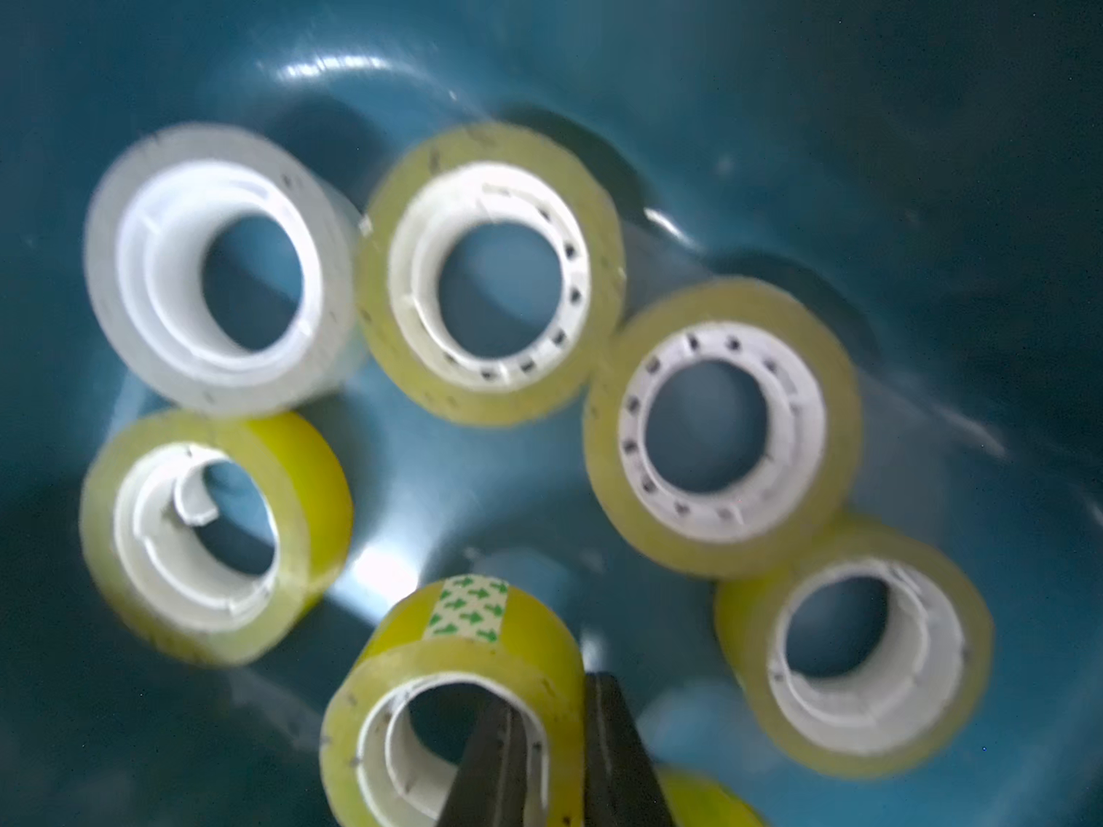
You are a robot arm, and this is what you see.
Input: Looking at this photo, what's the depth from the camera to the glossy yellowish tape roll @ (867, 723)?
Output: Close to 10 centimeters.
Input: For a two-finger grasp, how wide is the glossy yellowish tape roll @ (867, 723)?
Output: About 5 centimeters, judging by the image.
